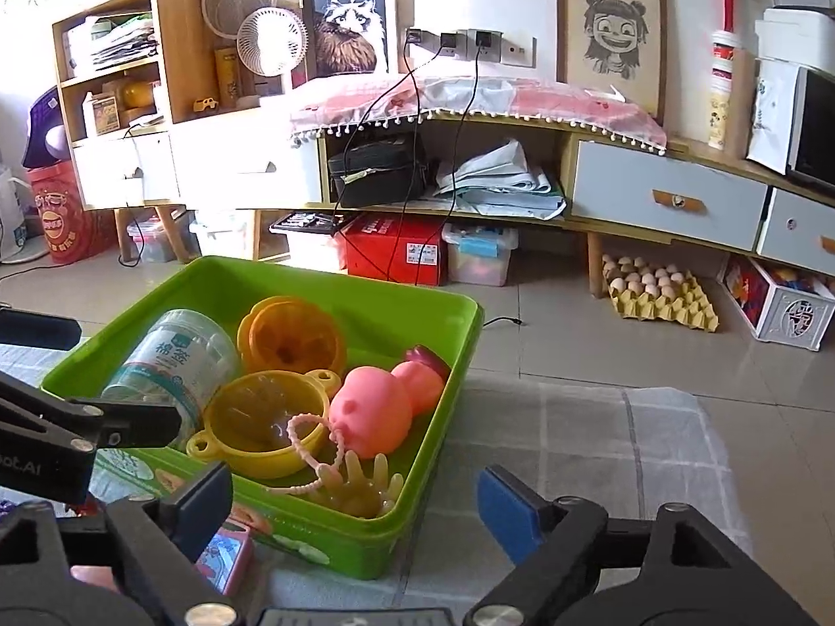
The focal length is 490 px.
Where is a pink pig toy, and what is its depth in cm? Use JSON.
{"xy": [376, 405], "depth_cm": 28.3}
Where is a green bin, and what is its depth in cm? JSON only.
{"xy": [383, 319], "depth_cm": 38.0}
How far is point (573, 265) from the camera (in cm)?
119.8
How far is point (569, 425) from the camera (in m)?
0.328
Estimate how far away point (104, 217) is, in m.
1.462
